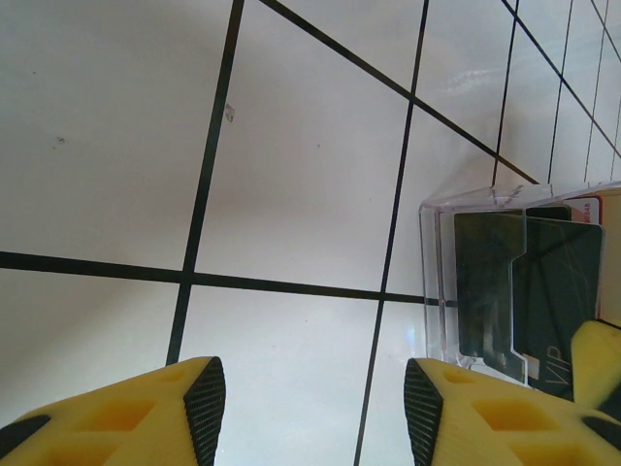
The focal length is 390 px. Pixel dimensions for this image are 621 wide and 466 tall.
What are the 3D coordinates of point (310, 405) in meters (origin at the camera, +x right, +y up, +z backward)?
(0.001, -0.071, -0.160)

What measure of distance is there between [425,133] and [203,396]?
0.172m

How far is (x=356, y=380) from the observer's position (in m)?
0.178

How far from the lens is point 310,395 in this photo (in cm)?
16.0

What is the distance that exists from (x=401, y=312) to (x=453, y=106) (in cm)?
12.0

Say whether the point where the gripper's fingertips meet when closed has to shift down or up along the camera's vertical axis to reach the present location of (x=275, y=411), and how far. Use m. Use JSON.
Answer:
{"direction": "down", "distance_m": 0.034}

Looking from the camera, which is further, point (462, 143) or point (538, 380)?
point (462, 143)

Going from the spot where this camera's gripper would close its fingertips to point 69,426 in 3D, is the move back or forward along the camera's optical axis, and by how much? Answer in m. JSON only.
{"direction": "back", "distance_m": 0.033}

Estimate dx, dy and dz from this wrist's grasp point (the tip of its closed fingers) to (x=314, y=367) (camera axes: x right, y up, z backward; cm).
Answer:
(0.1, -2.1, -6.7)

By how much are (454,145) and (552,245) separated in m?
0.075

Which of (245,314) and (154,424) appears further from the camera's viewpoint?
(245,314)

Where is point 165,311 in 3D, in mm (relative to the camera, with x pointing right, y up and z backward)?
(-44, -24, -119)

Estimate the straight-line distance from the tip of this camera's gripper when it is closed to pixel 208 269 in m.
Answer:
0.053

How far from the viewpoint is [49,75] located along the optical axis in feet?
0.314

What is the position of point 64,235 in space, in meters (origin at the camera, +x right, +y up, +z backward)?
(-0.064, 0.000, -0.100)

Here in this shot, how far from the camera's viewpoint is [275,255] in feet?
0.473

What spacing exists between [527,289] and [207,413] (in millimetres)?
176

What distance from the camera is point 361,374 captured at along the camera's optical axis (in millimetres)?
180

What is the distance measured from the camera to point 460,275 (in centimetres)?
22.3

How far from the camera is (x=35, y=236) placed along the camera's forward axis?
0.096 meters

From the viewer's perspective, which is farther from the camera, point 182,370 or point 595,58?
point 595,58

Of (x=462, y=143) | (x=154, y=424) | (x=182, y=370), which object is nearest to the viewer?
(x=154, y=424)

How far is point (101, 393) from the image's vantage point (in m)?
0.071

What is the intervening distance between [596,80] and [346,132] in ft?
1.248

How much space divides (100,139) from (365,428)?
16.7 cm

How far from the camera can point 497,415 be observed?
0.070m

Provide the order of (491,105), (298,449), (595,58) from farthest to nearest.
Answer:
1. (595,58)
2. (491,105)
3. (298,449)
